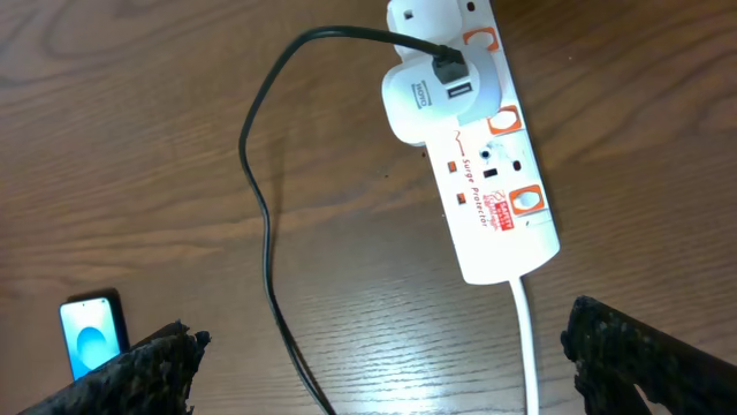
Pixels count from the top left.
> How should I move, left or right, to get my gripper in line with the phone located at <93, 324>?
left
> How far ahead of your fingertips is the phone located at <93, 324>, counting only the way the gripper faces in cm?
approximately 21.3 centimetres
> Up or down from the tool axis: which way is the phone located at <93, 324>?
down
